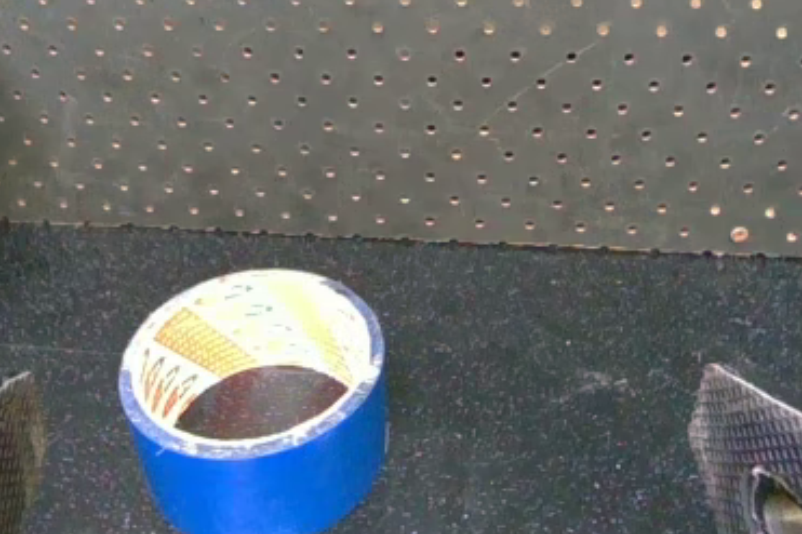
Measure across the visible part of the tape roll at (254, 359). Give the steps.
True span ≈ 8.7 cm
Opposite edges: (127, 413), (386, 400)
Span in the image = √((386 - 127)² + (413 - 400)²) = 259 px
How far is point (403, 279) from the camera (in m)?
0.355
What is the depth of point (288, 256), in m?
0.375
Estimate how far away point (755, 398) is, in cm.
8.4
